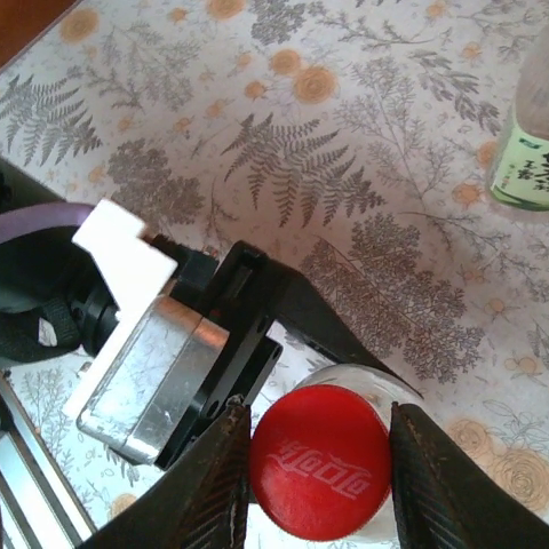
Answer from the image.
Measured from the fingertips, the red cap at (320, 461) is 0.8 centimeters away.
